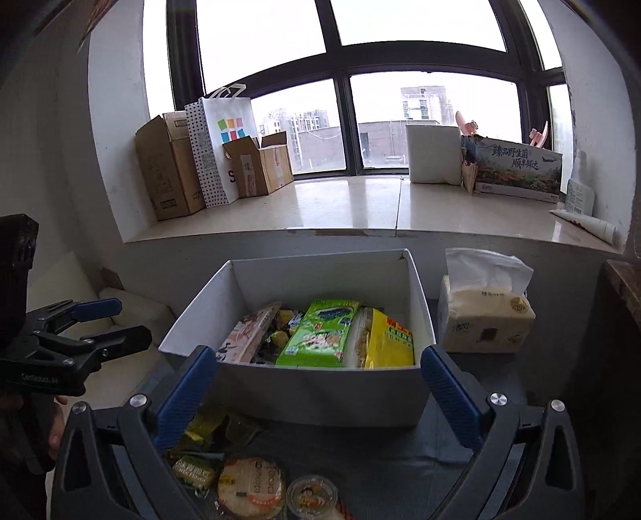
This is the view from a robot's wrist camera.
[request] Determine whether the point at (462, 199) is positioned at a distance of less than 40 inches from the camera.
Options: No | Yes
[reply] Yes
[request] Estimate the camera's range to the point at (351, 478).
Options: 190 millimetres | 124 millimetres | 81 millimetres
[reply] 190 millimetres
